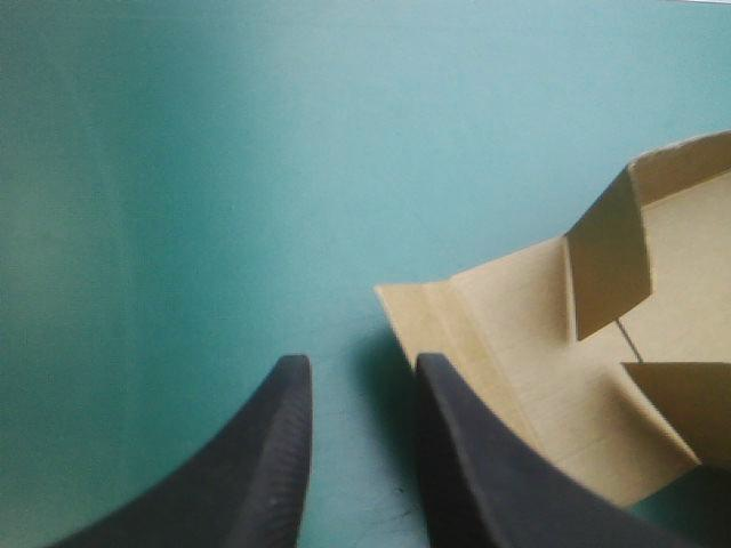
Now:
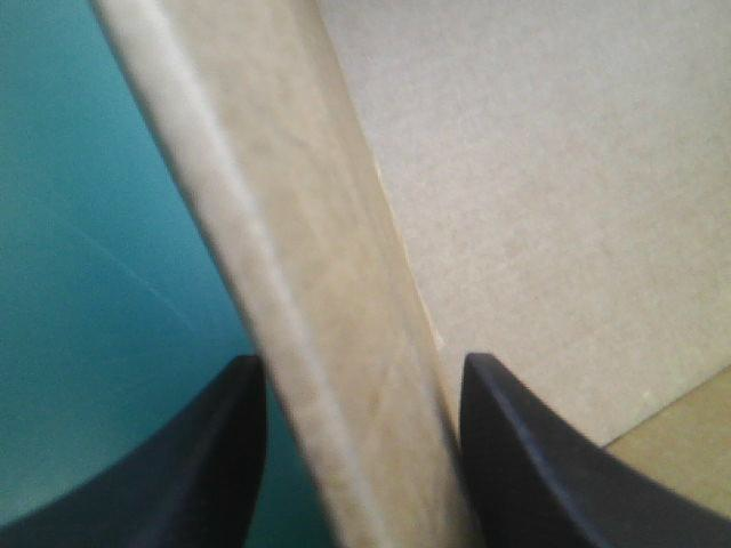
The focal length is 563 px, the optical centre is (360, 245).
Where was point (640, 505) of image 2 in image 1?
on the gripper
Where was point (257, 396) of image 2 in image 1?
on the gripper
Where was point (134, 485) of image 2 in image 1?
on the gripper
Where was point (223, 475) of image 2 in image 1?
on the gripper
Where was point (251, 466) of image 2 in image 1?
on the gripper
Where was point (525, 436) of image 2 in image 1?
on the gripper
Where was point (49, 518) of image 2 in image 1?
on the gripper
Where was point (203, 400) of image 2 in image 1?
on the gripper
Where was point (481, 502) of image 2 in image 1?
on the gripper
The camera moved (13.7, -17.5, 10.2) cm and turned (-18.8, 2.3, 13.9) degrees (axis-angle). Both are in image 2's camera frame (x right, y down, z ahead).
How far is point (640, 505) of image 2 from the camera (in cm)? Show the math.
Same point in image 1: it moves with the camera, so can't triangulate
Estimated depth: about 6.7 cm
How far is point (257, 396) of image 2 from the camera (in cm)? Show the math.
Same point in image 1: it moves with the camera, so can't triangulate
Estimated depth: about 10.9 cm
